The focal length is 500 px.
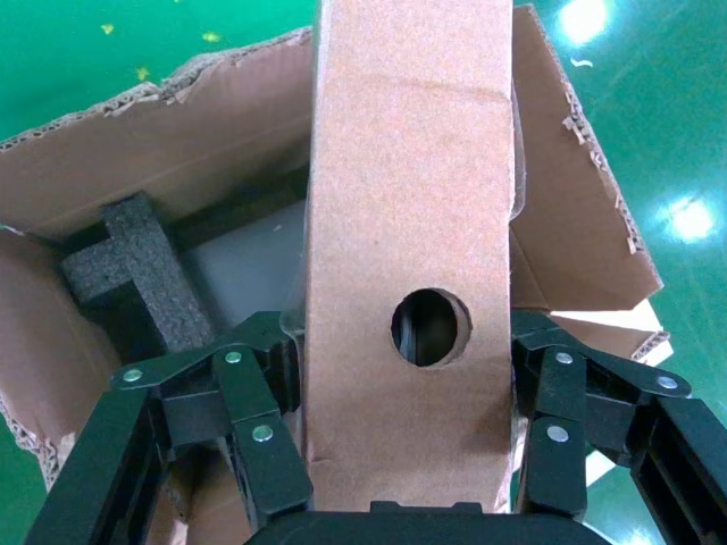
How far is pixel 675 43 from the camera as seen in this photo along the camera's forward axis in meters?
0.66

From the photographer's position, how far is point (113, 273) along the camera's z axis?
0.46m

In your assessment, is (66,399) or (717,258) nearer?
(66,399)

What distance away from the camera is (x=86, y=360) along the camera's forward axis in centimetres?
42.4

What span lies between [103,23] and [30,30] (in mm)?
70

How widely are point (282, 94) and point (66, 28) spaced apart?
0.29 metres

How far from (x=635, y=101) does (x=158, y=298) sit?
0.63 meters

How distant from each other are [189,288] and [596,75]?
56.2 centimetres

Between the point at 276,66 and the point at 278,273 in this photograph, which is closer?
the point at 276,66

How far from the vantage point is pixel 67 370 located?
0.38 metres

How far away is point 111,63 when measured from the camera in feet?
1.71

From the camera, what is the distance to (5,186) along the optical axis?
346mm

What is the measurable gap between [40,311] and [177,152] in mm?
163

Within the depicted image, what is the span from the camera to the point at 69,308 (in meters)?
0.45

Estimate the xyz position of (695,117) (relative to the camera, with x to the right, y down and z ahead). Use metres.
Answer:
(0.450, -0.210, 0.660)

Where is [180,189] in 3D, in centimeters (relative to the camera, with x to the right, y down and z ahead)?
(-17.0, -7.7, 46.3)

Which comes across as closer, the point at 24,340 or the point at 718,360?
the point at 24,340

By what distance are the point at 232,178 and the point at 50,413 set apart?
26.8cm

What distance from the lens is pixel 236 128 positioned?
1.346 ft

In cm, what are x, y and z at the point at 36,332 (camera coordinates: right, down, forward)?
(-23.8, 4.4, 36.3)

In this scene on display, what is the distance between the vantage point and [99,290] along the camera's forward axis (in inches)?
18.07
